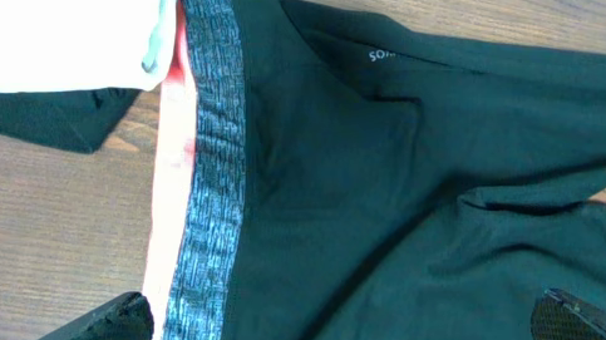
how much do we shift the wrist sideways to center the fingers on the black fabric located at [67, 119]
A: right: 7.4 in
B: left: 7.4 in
B
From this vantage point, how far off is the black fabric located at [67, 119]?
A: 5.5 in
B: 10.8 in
B
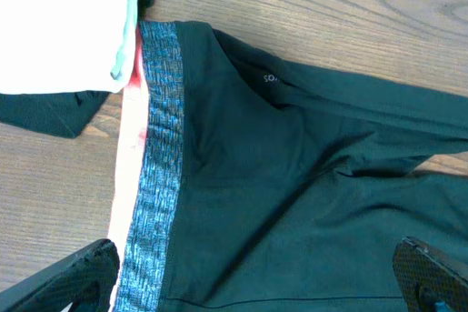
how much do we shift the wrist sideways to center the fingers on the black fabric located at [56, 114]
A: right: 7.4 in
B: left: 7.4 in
B
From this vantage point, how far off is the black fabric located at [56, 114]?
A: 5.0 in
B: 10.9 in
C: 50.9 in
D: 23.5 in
B
